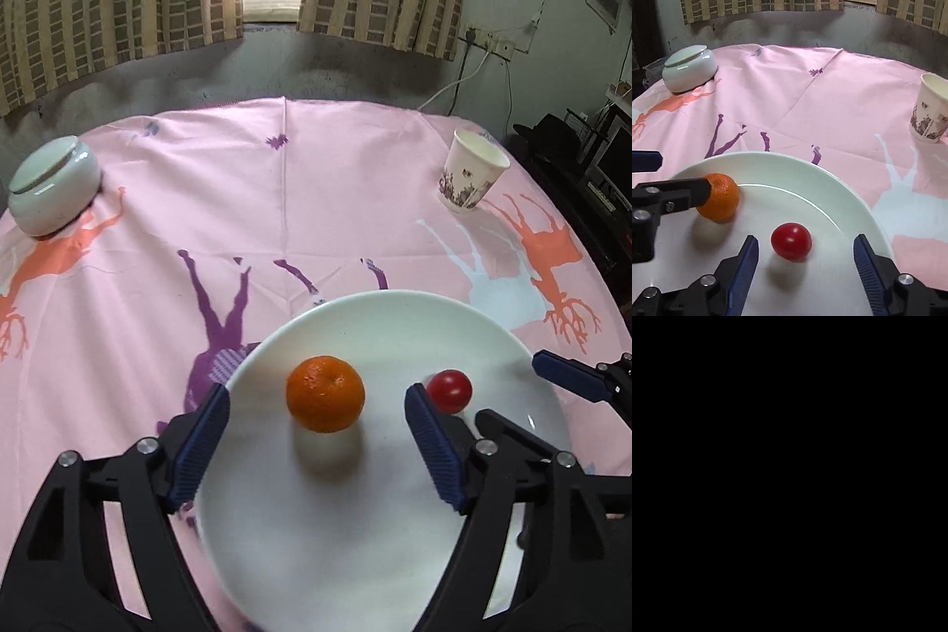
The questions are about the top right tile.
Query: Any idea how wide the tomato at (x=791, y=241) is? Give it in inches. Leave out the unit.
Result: 1.3
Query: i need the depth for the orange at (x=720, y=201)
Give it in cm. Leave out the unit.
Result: 16.8
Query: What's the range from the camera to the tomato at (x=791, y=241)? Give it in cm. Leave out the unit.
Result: 15.2
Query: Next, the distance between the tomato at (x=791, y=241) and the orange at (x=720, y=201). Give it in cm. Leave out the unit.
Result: 7.0
